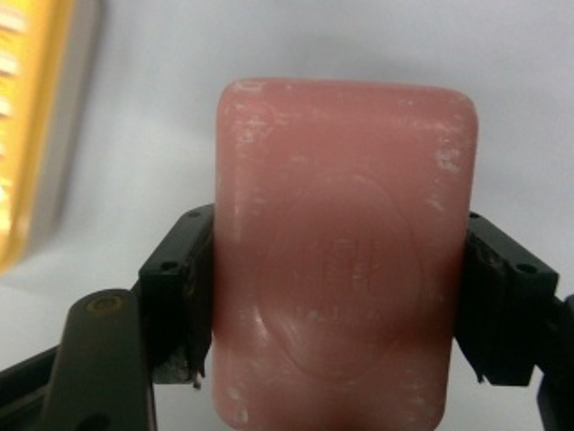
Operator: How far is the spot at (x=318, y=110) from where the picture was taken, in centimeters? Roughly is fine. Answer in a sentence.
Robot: The z-distance from the camera to the spot at (x=318, y=110) is 7 cm.
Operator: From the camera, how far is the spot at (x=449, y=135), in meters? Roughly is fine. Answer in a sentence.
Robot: From the lens, the spot at (x=449, y=135) is about 0.06 m away.
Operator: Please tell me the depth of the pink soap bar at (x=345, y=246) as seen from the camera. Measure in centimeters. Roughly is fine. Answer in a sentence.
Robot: Looking through the camera, the pink soap bar at (x=345, y=246) is about 7 cm away.
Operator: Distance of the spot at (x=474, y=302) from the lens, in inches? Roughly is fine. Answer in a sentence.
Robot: The distance from the camera to the spot at (x=474, y=302) is 3 in.
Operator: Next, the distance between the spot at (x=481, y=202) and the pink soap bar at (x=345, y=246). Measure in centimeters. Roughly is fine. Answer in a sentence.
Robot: Taking depth into account, the spot at (x=481, y=202) and the pink soap bar at (x=345, y=246) are 14 cm apart.
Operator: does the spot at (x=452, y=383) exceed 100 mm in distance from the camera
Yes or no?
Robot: yes
